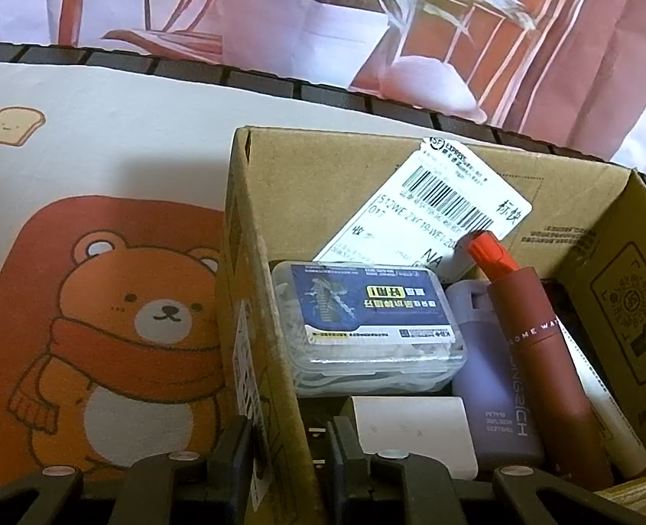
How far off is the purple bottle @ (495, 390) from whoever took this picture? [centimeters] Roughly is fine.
I'd estimate 23 cm.
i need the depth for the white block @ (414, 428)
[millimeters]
Maybe 201 mm.
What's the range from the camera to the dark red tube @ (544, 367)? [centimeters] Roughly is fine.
Maybe 22 cm.
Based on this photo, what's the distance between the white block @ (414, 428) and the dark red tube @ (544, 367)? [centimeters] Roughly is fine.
I'd say 6 cm.
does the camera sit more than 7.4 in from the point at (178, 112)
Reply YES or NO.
YES
